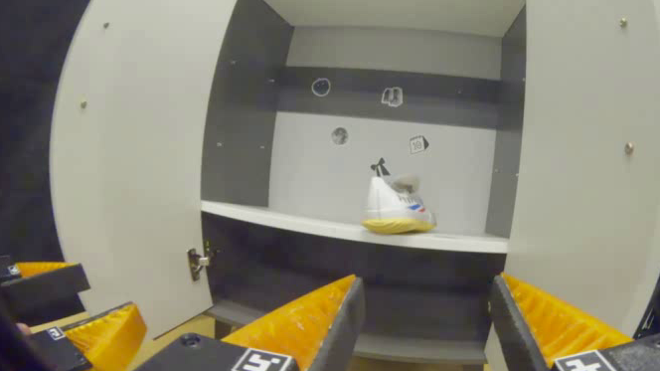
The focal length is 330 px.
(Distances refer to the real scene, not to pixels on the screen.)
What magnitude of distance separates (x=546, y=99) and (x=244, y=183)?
551 mm

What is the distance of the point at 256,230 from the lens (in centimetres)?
67.2

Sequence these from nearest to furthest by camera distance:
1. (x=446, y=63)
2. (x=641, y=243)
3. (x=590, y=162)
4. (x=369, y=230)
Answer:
(x=641, y=243), (x=590, y=162), (x=369, y=230), (x=446, y=63)

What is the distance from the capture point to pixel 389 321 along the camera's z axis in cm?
48.7

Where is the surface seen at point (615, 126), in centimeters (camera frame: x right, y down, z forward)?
(18.2, -4.1, 14.0)

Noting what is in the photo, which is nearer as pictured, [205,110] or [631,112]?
[631,112]

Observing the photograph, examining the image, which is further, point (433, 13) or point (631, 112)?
point (433, 13)

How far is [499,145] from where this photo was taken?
54.8cm

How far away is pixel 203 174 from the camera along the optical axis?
49.8cm

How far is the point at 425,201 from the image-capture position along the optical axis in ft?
2.098

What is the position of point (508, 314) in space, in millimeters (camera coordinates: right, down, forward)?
(65, 61, 102)

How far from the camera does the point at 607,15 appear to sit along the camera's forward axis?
131 mm

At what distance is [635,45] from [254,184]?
0.675 m

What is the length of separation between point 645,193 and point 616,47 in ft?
0.395

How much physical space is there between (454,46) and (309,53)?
33.7cm

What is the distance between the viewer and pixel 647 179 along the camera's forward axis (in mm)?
107

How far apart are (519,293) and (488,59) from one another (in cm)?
63.7

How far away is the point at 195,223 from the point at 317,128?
1.178 feet

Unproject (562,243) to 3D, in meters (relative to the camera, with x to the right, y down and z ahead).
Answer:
(0.188, 0.062, 0.211)

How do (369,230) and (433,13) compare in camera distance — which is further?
(433,13)

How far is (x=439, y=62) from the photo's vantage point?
1.990ft

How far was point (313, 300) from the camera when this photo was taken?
0.133 meters

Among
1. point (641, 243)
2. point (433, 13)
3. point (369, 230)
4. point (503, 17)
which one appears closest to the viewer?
point (641, 243)
